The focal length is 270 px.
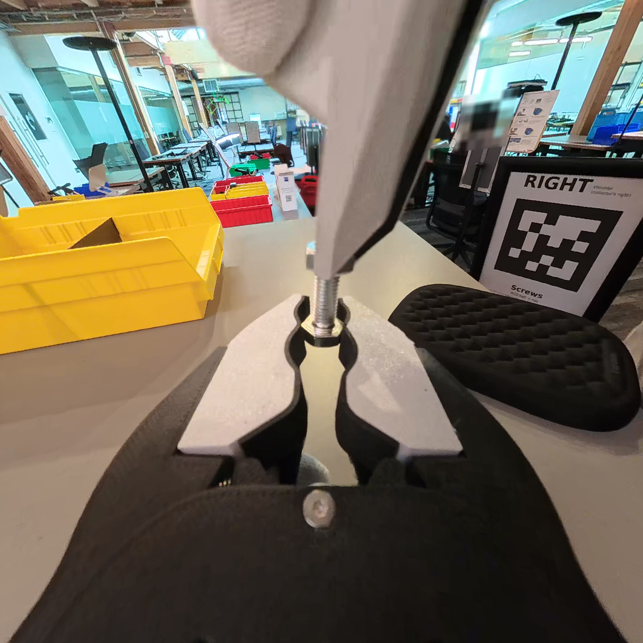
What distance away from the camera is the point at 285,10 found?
5.2 cm

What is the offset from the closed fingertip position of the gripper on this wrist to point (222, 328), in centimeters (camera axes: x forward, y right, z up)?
(15.6, -11.0, -1.8)

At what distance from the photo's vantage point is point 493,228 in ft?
1.881

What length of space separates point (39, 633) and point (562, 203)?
67.8 cm

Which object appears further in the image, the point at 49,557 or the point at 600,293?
the point at 600,293

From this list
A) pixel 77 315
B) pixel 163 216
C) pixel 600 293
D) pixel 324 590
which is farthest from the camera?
pixel 600 293

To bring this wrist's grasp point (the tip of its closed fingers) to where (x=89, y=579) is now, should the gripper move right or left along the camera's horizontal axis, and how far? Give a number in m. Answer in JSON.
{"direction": "left", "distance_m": 0.038}

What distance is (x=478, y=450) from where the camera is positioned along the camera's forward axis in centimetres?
6.2

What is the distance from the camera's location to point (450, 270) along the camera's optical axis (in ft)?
1.191

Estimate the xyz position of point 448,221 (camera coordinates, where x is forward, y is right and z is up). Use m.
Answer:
(2.409, 1.132, 0.893)

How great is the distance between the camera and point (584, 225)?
461mm

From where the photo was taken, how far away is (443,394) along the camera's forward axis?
7.6 centimetres

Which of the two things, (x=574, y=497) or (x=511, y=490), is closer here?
(x=511, y=490)

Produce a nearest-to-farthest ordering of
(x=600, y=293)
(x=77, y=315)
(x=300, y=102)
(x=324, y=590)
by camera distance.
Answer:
(x=324, y=590)
(x=300, y=102)
(x=77, y=315)
(x=600, y=293)

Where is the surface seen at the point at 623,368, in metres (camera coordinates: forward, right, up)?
(0.197, 0.220, -0.035)

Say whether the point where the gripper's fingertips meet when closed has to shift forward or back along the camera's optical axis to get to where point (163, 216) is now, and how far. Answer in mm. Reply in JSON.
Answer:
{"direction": "forward", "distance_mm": 266}

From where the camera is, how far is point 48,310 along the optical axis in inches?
10.37

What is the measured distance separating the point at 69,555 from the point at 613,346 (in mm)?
323

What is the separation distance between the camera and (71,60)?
498.1 cm

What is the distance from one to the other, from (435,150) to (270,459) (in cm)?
275.5

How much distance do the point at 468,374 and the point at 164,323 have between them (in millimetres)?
309

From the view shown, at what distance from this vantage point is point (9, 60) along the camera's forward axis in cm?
445.3

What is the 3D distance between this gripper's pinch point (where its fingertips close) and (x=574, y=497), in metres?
0.181

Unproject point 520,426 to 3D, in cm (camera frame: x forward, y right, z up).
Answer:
(18.8, 13.9, -7.3)

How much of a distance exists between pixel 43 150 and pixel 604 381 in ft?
23.448

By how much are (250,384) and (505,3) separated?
8.051 m
